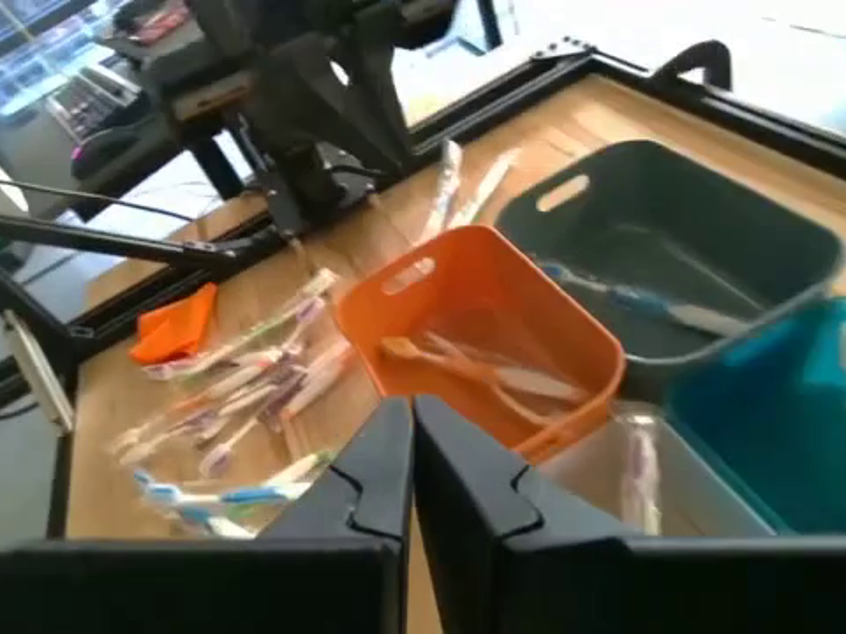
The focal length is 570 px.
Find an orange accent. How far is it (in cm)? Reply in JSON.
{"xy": [173, 324], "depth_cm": 64.6}
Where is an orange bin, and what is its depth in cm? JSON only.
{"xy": [460, 289], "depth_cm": 49.4}
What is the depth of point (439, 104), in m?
0.756
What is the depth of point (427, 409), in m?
0.097
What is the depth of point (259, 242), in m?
0.686
